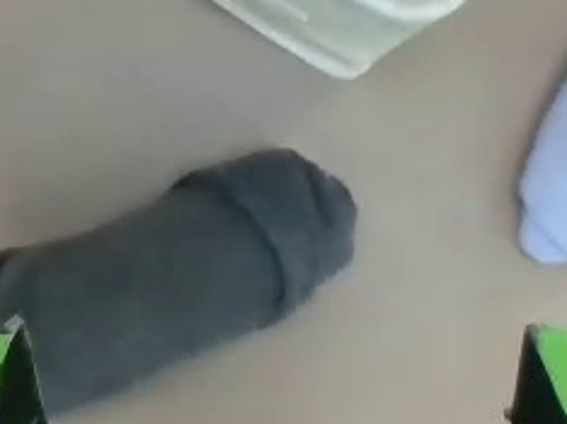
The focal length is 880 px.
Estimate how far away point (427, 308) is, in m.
0.464
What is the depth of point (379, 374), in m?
0.457
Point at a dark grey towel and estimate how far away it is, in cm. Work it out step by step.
Position in the image: (216, 260)
Opposite edges: (114, 224), (171, 362)
Size in the image = √((171 - 114)² + (362 - 224)²) = 149 px
Actual size ≈ 6.7 cm
Depth = focal length × actual size / size in the image = 880 × 6.7 / 149 = 39.6 cm
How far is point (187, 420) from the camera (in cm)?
44.1
